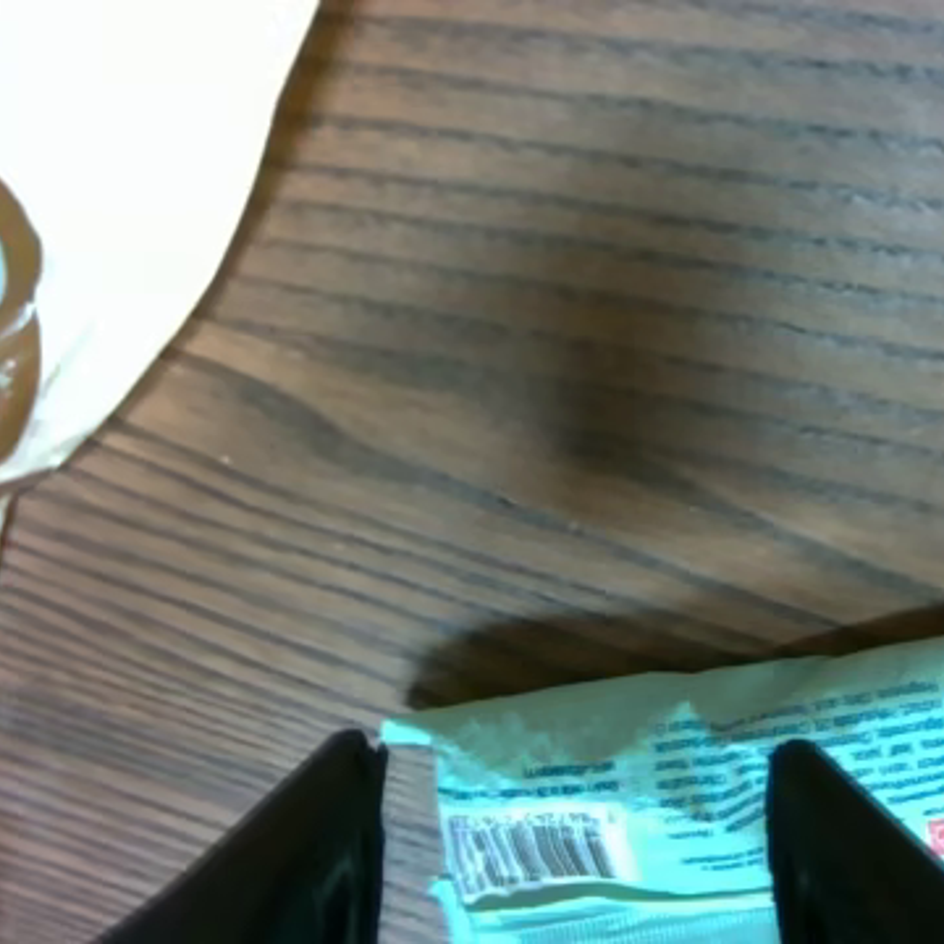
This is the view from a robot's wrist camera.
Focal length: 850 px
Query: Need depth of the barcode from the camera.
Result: 120 millimetres
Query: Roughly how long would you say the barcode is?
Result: 25 millimetres
